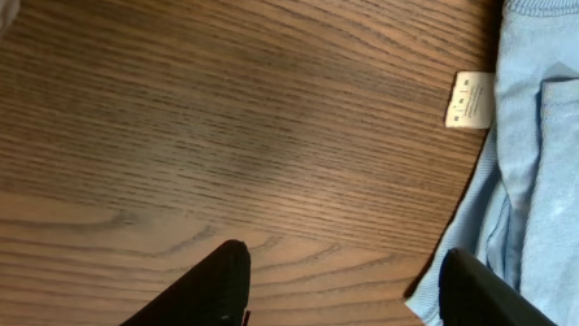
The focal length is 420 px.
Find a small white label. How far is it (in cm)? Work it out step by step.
Pixel: (471, 99)
Edges: (468, 128), (472, 72)
Apparent size = sqrt((472 - 468)^2 + (128 - 72)^2) = 56 px
Actual size: about 2.6 cm
Distance = focal length * actual size / apparent size = 420 * 2.6 / 56 = 19.5 cm
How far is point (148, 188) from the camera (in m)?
0.18
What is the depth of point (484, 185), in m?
0.21
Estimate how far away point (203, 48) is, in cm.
16.4
